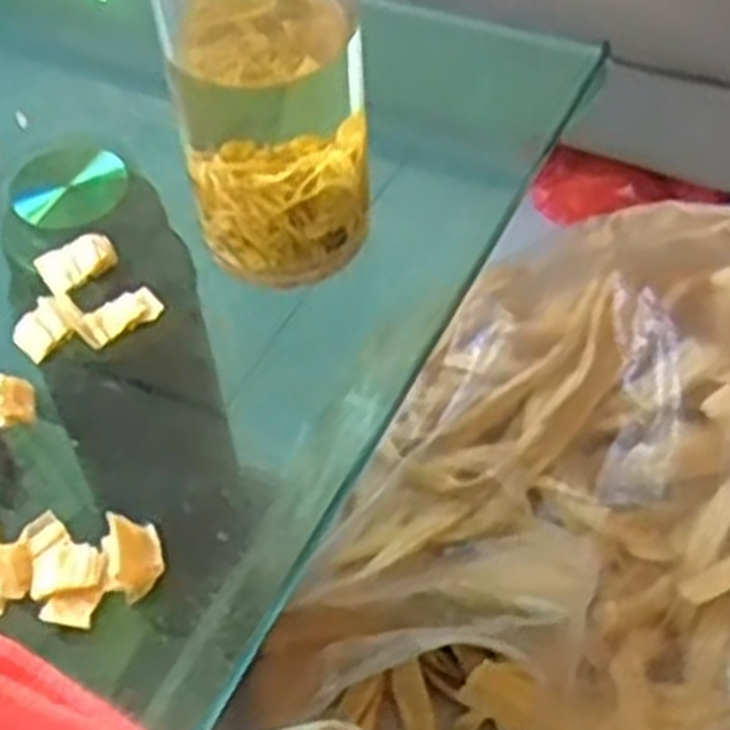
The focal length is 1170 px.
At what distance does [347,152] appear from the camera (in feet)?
1.47

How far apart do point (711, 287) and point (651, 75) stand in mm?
184

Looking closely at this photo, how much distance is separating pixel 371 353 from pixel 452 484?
0.13 metres

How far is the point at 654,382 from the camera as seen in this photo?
2.515 feet

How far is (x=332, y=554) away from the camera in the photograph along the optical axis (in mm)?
820

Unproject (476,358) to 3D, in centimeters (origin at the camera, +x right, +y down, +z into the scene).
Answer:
(7.6, -0.3, 80.9)

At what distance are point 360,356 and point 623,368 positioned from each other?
0.19 m

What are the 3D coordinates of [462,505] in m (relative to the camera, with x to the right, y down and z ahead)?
(0.065, 0.095, 0.787)

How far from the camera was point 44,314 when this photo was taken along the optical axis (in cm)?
46.1

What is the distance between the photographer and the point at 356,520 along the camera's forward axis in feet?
2.68

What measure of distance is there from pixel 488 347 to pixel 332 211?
0.37 metres

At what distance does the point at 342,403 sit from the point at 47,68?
12.02 inches

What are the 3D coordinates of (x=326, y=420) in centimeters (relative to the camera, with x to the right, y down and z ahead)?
(-2.9, 4.1, 86.4)

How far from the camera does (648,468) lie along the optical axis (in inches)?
29.19

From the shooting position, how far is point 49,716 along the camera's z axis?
35.0 cm

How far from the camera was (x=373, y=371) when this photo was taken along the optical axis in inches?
34.03

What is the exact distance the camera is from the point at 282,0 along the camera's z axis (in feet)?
1.29

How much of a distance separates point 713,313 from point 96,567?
574 millimetres
